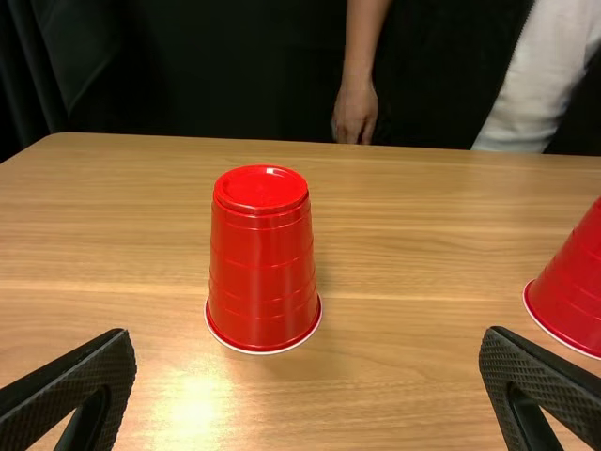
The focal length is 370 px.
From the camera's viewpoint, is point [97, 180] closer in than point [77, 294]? No
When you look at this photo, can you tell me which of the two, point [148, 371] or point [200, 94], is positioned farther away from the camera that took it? Probably point [200, 94].
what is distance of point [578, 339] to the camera Point [578, 339] sits about 27.1 cm away.
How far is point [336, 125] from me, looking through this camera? Roughly 67.3 cm from the viewpoint.
